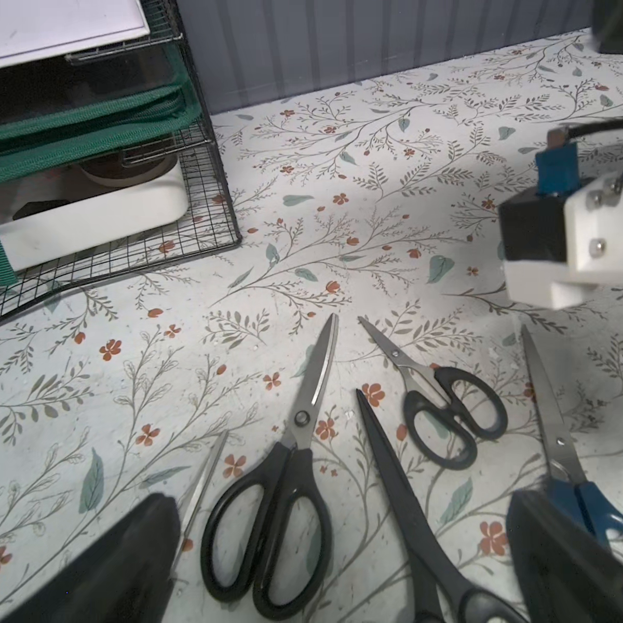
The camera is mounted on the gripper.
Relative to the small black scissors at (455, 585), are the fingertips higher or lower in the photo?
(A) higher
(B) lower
(A) higher
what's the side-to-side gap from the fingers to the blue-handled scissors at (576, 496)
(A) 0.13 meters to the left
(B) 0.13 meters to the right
(B) 0.13 meters to the right
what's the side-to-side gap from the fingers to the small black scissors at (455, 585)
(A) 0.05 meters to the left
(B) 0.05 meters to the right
(B) 0.05 meters to the right
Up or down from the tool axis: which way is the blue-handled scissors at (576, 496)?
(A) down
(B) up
(A) down
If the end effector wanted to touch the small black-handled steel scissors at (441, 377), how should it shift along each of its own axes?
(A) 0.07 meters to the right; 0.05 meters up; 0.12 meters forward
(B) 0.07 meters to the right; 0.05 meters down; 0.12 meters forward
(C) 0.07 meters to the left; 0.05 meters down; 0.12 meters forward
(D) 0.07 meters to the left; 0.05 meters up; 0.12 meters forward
(B) 0.07 meters to the right; 0.05 meters down; 0.12 meters forward
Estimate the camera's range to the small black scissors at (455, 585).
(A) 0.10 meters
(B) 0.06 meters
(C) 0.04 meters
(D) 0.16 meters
(D) 0.16 meters
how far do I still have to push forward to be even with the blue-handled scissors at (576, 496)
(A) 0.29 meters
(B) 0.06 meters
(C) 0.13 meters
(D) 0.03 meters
(B) 0.06 meters
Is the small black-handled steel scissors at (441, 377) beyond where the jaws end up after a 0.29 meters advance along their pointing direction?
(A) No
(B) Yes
(A) No
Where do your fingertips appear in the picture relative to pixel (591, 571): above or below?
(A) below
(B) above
(B) above
